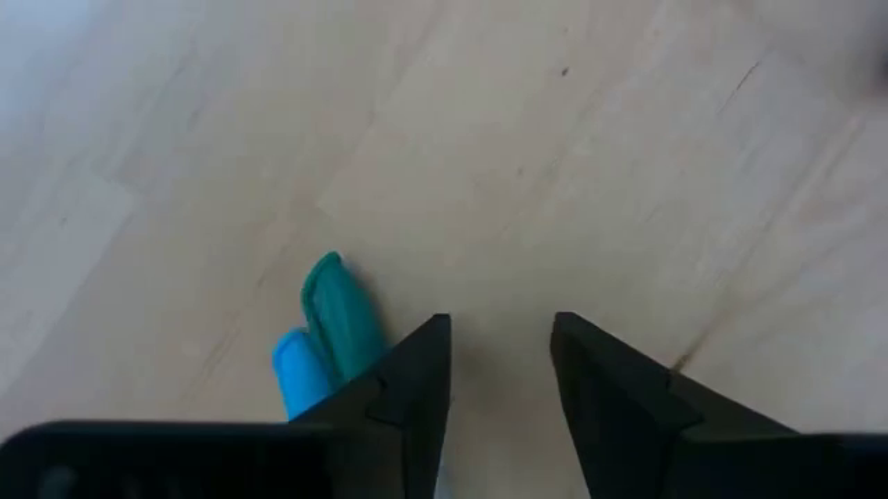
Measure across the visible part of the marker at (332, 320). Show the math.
True size ≈ 1.7 cm
Opposite edges: (308, 331), (372, 304)
Size in the image = sqrt((372 - 308)^2 + (331 - 304)^2) = 69 px
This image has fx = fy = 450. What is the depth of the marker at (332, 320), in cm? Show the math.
Depth = focal length * true size / size in the image = 450 * 1.7 / 69 = 11.1 cm
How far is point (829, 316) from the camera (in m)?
0.102
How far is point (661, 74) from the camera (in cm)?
11.2
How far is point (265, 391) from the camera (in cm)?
11.7
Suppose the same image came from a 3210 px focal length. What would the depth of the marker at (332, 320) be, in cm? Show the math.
Depth = focal length * true size / size in the image = 3210 * 1.7 / 69 = 79.1 cm
